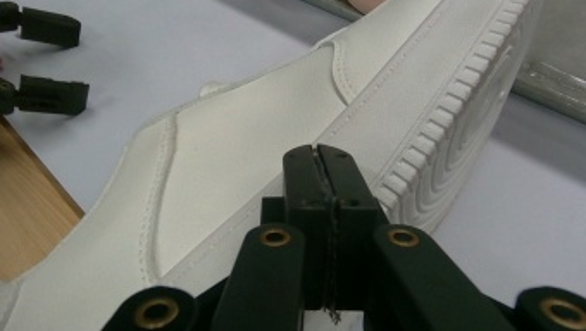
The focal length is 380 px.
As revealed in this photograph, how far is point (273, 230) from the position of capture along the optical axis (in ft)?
0.24

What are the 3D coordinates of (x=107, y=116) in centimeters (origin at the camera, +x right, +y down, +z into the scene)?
(-13.1, -3.5, 25.9)

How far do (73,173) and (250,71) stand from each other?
138mm

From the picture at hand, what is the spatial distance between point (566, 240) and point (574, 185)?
3.6 cm

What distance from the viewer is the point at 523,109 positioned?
24.1 centimetres

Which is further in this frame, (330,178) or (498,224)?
(498,224)

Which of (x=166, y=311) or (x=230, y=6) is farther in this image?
(x=230, y=6)

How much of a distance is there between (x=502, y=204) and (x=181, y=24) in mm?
273

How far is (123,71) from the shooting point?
11.20 inches

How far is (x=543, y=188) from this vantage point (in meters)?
0.21

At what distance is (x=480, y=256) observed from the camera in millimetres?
190

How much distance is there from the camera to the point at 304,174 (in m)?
0.09

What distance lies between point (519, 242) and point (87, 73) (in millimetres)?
312

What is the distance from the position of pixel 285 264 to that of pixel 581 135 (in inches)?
9.48

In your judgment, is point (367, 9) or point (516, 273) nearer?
point (516, 273)

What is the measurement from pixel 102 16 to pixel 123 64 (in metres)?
0.08

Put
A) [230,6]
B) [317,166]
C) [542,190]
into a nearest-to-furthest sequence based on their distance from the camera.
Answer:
[317,166], [542,190], [230,6]

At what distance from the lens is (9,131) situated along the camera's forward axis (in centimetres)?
27.7

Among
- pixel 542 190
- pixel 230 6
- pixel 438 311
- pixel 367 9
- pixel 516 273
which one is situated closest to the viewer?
pixel 438 311

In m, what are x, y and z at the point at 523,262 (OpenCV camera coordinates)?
(0.112, 0.048, 0.187)

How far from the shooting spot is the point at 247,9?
1.045ft

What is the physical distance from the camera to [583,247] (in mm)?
190

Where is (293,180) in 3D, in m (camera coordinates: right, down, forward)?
(0.000, 0.003, 0.089)
